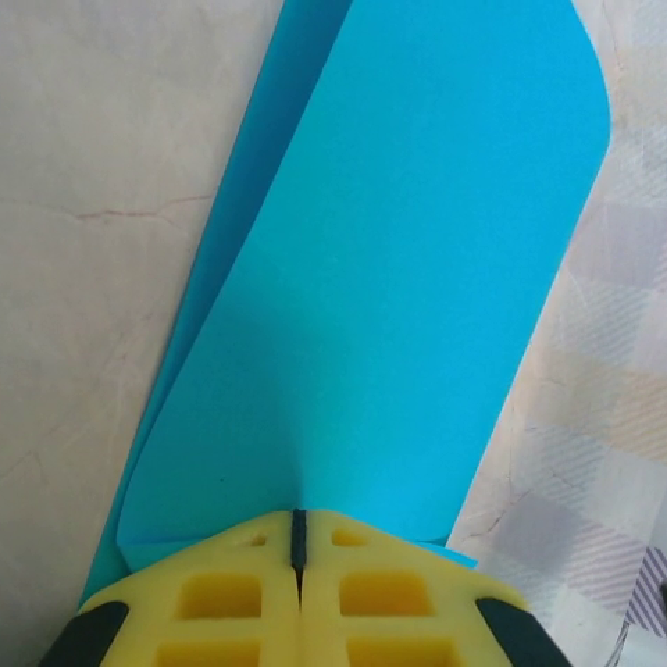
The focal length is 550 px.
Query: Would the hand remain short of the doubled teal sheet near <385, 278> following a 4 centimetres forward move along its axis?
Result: no
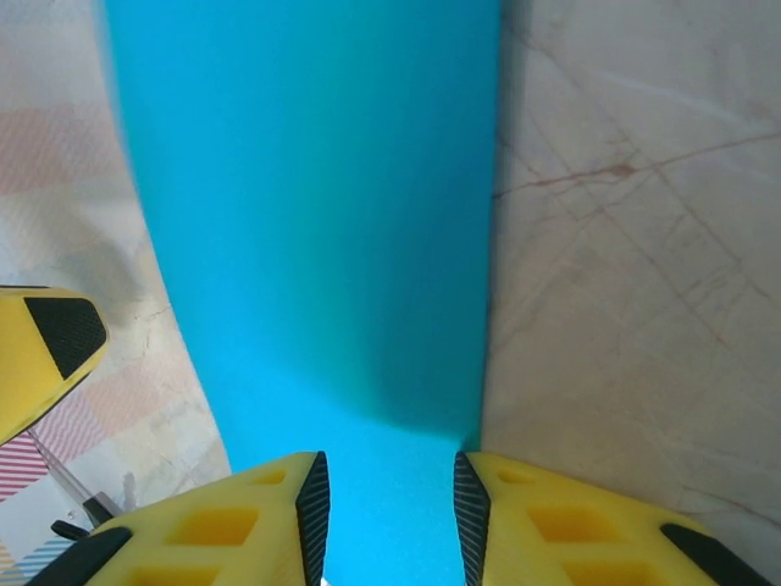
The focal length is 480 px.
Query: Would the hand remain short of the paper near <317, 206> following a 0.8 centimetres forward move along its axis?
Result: yes
